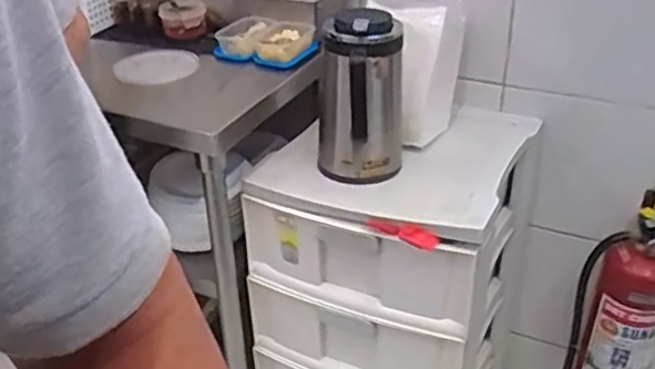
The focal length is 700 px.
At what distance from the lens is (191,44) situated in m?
1.316

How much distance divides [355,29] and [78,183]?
2.734 feet

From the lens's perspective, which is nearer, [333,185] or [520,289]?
[333,185]

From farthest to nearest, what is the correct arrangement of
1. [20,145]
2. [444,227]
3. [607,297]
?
[607,297] > [444,227] > [20,145]

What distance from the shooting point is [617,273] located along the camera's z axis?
138.1 centimetres

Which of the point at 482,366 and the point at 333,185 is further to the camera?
the point at 482,366

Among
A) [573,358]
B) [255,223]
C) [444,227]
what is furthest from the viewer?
[573,358]

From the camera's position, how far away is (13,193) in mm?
239

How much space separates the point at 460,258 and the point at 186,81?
2.041ft

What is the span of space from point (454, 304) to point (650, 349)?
575 millimetres

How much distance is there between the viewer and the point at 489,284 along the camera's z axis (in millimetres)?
1470

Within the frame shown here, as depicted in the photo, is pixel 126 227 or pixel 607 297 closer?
pixel 126 227

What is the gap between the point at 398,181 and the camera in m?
1.231

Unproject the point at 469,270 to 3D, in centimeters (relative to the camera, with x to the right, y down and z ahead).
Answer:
(21.4, 13.0, 105.8)

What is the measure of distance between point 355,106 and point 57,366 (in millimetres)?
804

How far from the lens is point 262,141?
141.6cm

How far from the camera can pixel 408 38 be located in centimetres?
114.7

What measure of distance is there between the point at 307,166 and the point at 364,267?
0.731 feet

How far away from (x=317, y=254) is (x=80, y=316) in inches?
35.19

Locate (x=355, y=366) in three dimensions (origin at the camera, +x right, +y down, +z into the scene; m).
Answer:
(0.050, 0.329, 1.268)

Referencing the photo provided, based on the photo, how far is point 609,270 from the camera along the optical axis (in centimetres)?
139.2

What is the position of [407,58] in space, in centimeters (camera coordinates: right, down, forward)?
(13.5, -21.4, 118.2)

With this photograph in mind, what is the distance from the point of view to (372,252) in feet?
3.673
